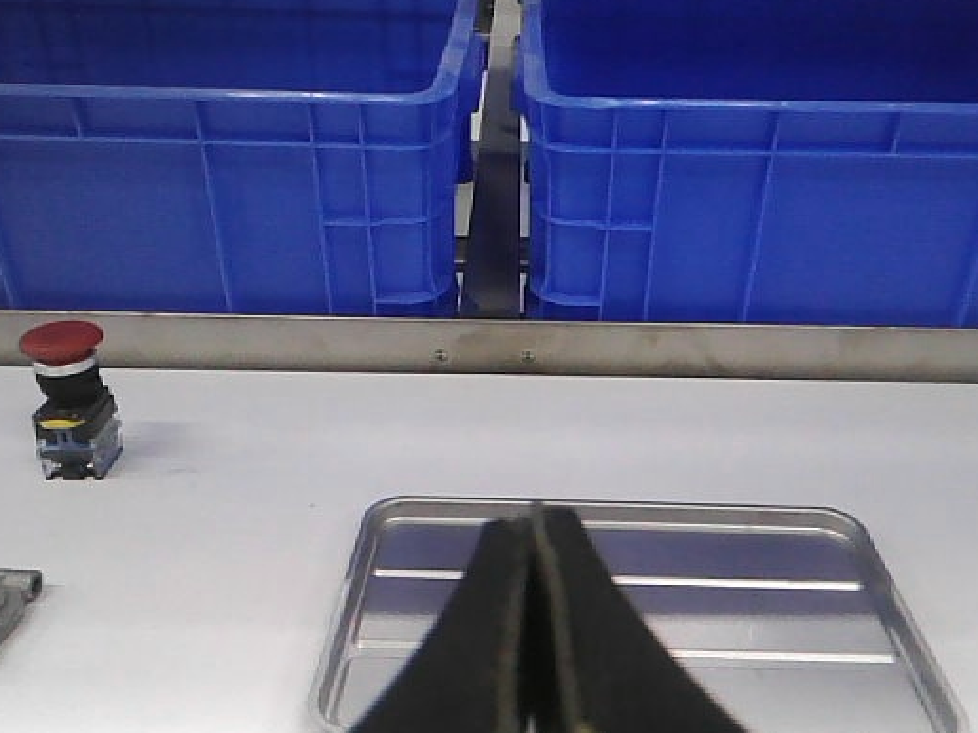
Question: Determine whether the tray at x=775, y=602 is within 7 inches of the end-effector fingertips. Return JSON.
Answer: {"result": false}

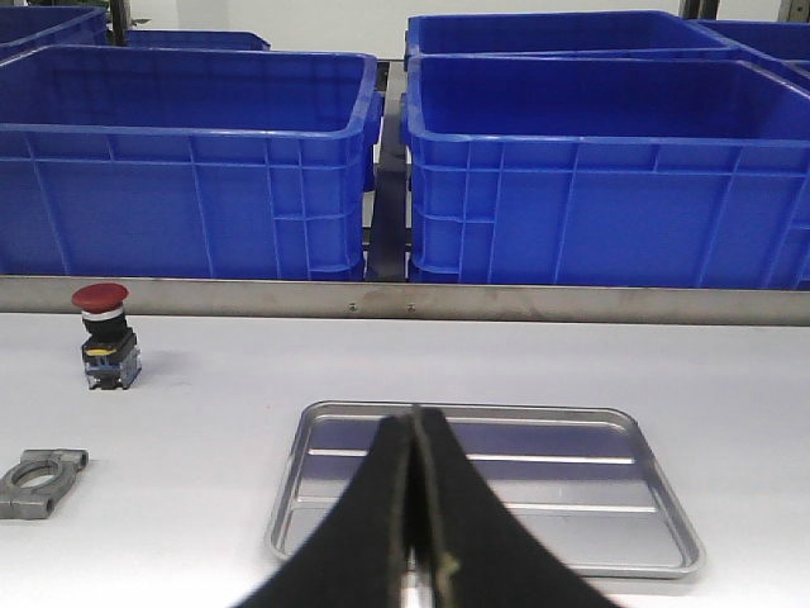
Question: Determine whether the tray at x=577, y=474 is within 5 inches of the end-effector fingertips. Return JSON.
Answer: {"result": false}

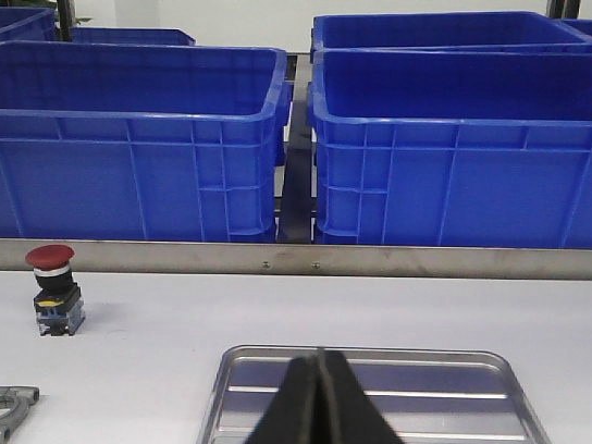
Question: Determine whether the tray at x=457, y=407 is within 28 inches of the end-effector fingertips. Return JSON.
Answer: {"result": true}

